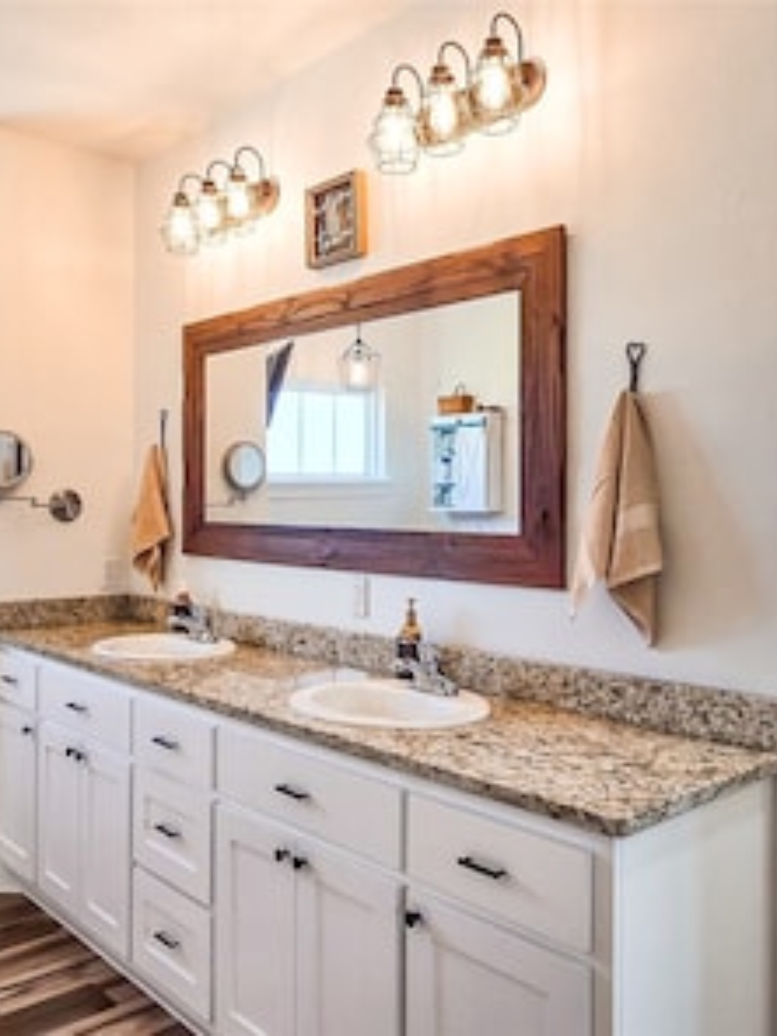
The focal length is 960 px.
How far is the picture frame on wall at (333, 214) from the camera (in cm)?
262.9
